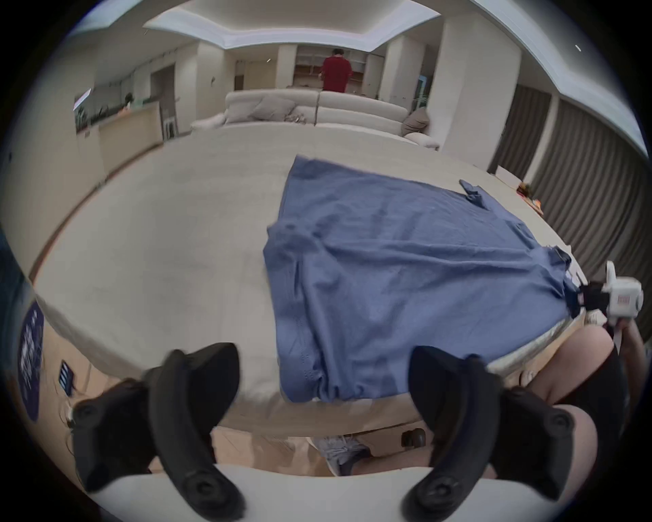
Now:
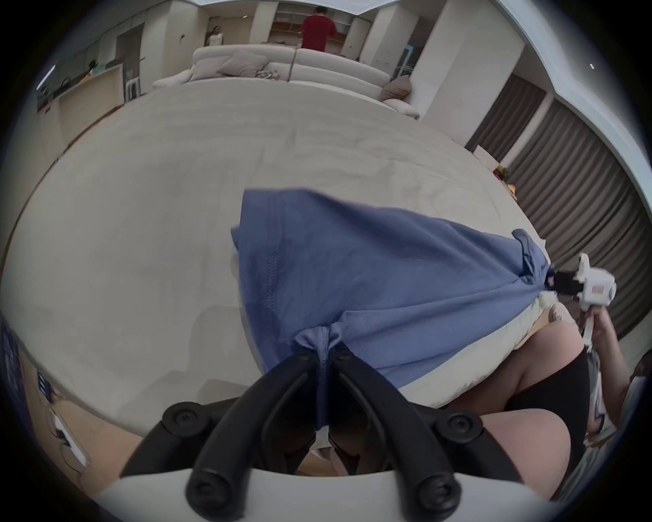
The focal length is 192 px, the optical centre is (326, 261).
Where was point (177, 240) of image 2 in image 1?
[226, 250]
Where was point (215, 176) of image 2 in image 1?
[253, 211]
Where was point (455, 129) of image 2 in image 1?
[474, 155]
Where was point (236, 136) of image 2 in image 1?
[268, 182]
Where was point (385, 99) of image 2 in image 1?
[406, 134]
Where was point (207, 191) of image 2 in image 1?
[247, 221]
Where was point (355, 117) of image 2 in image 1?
[369, 158]
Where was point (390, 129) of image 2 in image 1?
[400, 165]
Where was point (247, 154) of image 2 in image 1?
[276, 195]
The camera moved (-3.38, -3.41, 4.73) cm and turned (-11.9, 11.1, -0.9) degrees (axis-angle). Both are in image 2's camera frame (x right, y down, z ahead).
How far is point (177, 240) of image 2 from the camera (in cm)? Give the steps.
In image 1: (226, 250)
Lens distortion: too large to triangulate
Depth by eye ≈ 10.8 cm
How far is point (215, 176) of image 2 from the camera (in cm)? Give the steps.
In image 1: (253, 211)
Lens distortion: too large to triangulate
Depth by eye ≈ 14.7 cm
